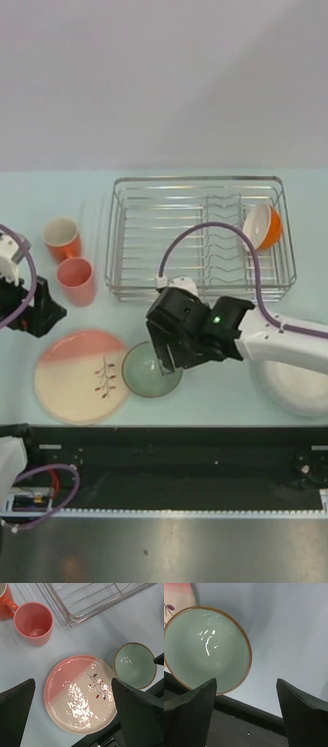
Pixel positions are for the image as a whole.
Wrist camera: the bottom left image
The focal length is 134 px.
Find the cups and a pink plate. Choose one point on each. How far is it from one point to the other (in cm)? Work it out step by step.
Cups: pixel (33, 622), depth ≈ 33.1 cm
Pink plate: pixel (81, 694), depth ≈ 35.7 cm
Offset across the image ≈ 21.9 cm
Depth offset = 35.7 − 33.1 = 2.6 cm
Total distance = √(offset across the image² + depth offset²) = √(21.9² + 2.6²) = 22.1 cm
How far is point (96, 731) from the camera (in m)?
0.345
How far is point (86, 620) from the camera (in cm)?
39.6
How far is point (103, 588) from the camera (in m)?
0.417
